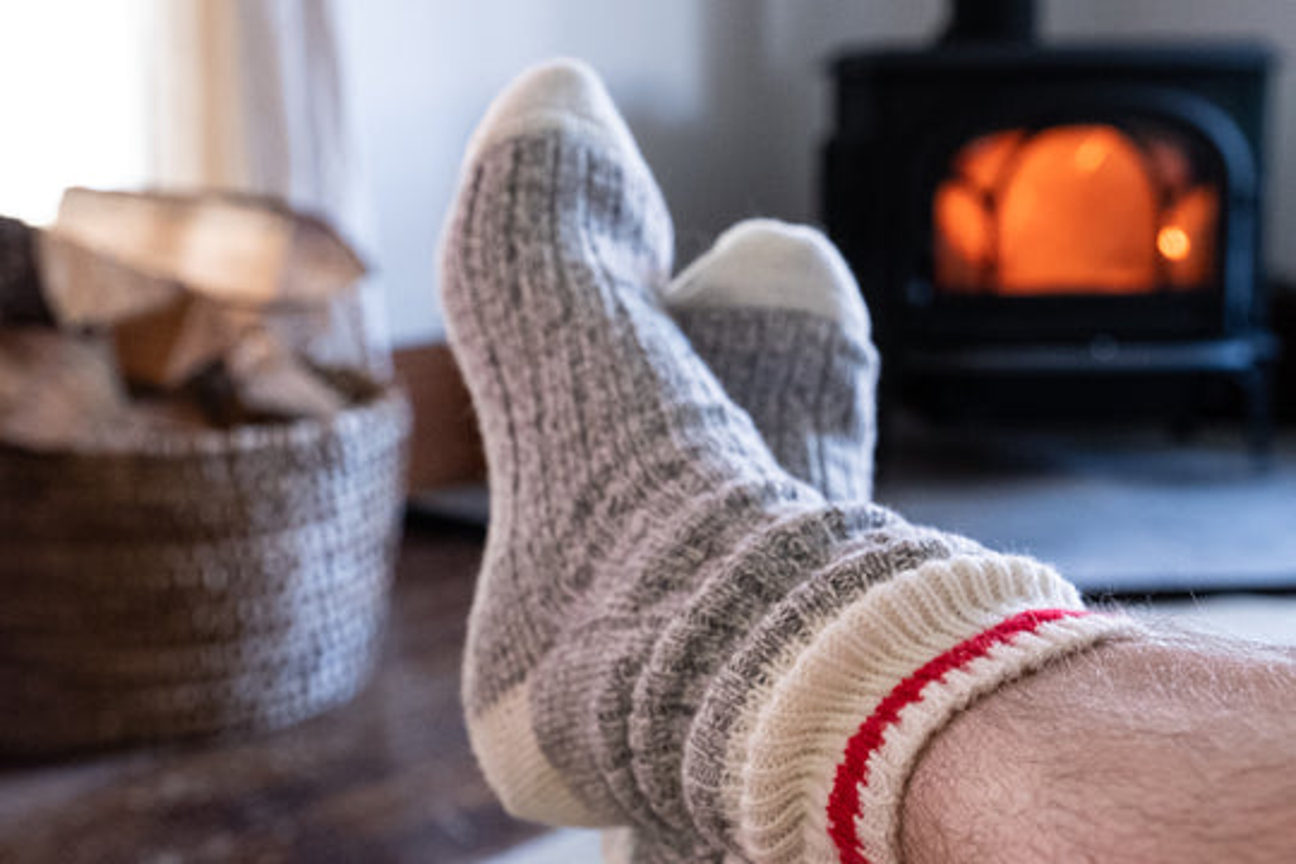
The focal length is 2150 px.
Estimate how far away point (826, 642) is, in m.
0.657
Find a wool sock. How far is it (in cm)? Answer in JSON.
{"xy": [788, 349], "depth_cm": 88.3}
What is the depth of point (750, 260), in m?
0.890
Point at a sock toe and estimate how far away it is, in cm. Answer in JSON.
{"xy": [774, 274], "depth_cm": 89.0}
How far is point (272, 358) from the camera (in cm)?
121.5
